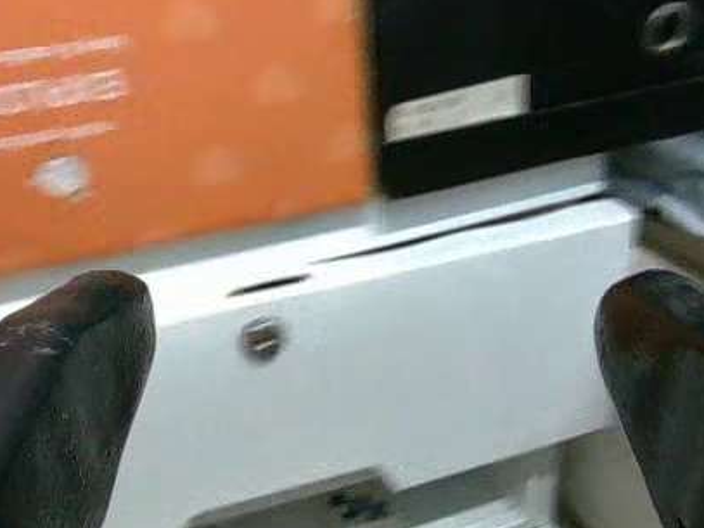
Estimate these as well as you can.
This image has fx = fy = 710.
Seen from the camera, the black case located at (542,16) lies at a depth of 33.4 centimetres.
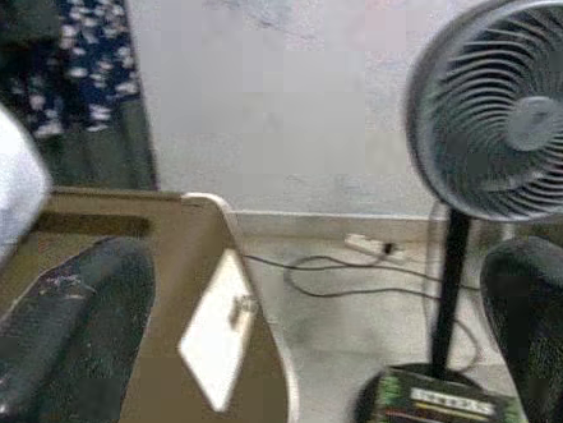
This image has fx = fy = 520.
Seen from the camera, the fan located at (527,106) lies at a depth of 56.6 centimetres.
